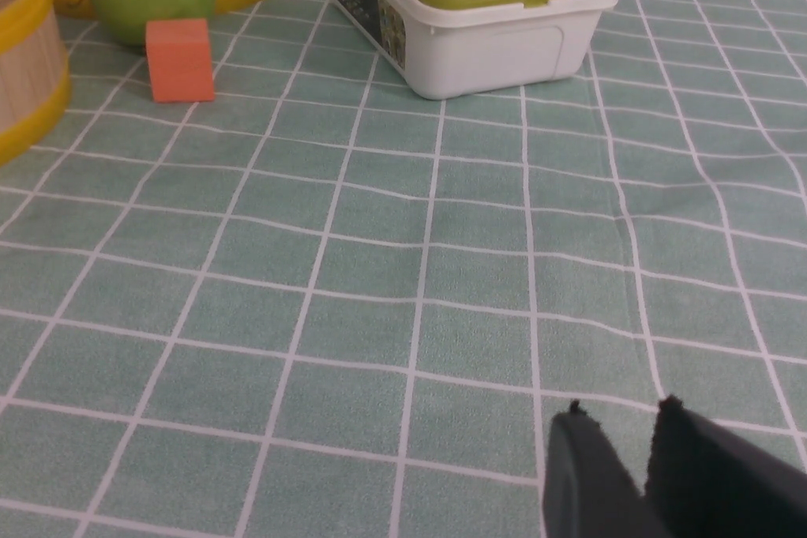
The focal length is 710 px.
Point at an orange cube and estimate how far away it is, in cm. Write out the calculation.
Pixel: (178, 43)
Edges: (148, 63), (211, 58)
Size in the image = √((211 - 148)² + (63 - 58)²) = 63 px
Real size ≈ 3.5 cm
Depth = focal length · real size / size in the image = 710 · 3.5 / 63 = 39.4 cm
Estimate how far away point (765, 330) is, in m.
0.304
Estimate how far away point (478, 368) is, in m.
0.281
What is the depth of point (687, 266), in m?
0.332
